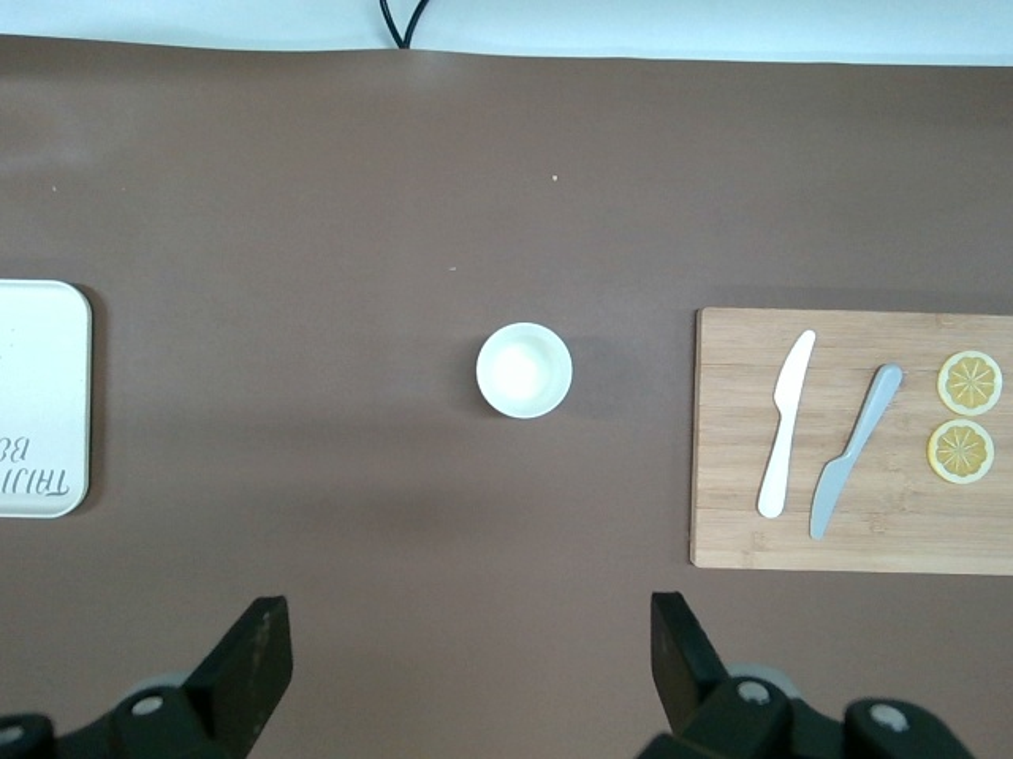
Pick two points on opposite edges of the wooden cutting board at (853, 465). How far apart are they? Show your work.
Actual size ≈ 23.6 cm
Endpoints: (851, 570), (857, 311)
Size in pixels = √((857 - 851)² + (570 - 311)²) = 259 px
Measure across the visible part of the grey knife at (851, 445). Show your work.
Actual size ≈ 16.5 cm
Endpoints: (810, 527), (893, 364)
Size in pixels = √((893 - 810)² + (527 - 364)²) = 183 px
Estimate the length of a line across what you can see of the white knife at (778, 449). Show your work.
Actual size ≈ 16.6 cm
Endpoints: (766, 515), (800, 335)
Size in pixels = √((800 - 766)² + (515 - 335)²) = 183 px
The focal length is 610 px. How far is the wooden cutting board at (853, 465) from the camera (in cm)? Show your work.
Depth = focal length × actual size / size in pixels = 610 × 23.6 / 259 = 55.6 cm
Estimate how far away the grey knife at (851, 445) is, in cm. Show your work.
Depth = focal length × actual size / size in pixels = 610 × 16.5 / 183 = 55.0 cm
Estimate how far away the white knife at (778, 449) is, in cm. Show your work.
Depth = focal length × actual size / size in pixels = 610 × 16.6 / 183 = 55.3 cm
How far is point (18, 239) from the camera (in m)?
0.573
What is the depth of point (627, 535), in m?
0.569
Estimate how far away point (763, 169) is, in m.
0.568
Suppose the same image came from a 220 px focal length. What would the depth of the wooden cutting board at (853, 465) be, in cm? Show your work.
Depth = focal length × actual size / size in pixels = 220 × 23.6 / 259 = 20.0 cm
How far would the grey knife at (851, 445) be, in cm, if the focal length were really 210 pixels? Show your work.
Depth = focal length × actual size / size in pixels = 210 × 16.5 / 183 = 18.9 cm
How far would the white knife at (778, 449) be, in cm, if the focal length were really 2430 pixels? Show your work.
Depth = focal length × actual size / size in pixels = 2430 × 16.6 / 183 = 220.4 cm
